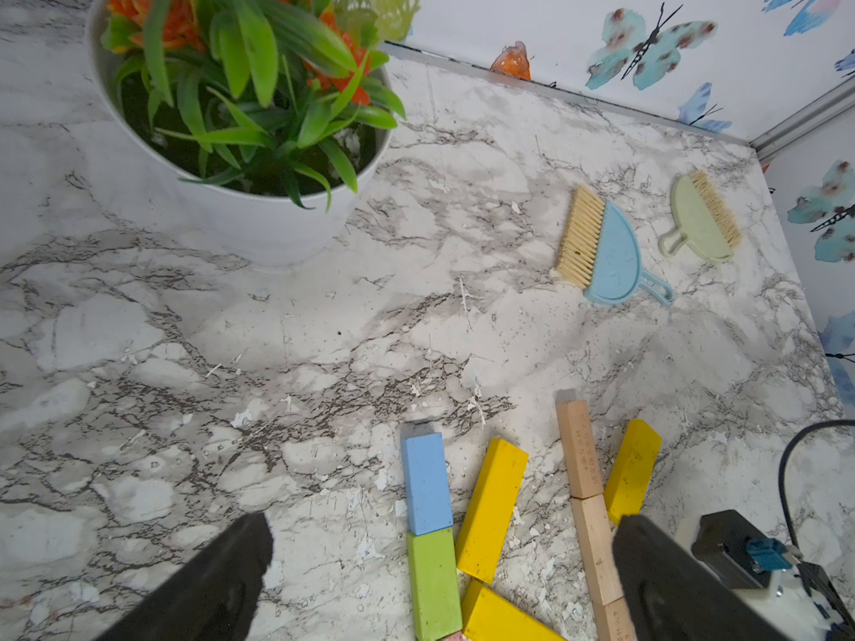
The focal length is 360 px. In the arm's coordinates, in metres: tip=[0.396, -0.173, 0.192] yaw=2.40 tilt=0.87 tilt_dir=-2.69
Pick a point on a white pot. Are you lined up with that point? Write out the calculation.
White pot: at (263, 229)
Going straight down, the gripper lands at: (337, 481)
Gap right in the image ≈ -0.060 m
Gap up in the image ≈ 0.119 m
Image right, in the arm's axes = (cos(yaw), sin(yaw)) = (cos(2.40), sin(2.40)) = (-0.737, 0.675)
Image up, in the arm's axes = (-sin(yaw), cos(yaw)) = (-0.675, -0.737)
Move = gap right · image right + gap up · image up = -0.060 · (-0.737, 0.675) + 0.119 · (-0.675, -0.737) = (-0.036, -0.128) m
Goal = tip + move = (0.396, -0.173) + (-0.036, -0.128) = (0.360, -0.301) m
Length of the move = √((-0.036)² + (-0.128)²) = 0.133 m
Lined up (within 0.02 m)? 0.133 ≥ 0.02, so no
